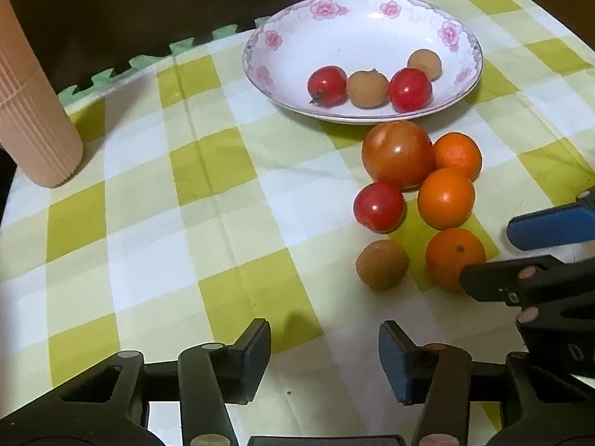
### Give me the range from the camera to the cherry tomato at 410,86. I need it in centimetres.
24.2 centimetres.

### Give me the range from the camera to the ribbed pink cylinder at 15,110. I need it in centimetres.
19.2 centimetres.

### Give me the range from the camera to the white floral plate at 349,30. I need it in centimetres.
31.9 centimetres.

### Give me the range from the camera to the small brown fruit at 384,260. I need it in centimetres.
19.7 centimetres.

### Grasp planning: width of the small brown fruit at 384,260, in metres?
0.026 metres.

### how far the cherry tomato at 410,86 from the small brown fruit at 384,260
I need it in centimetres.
12.4 centimetres.

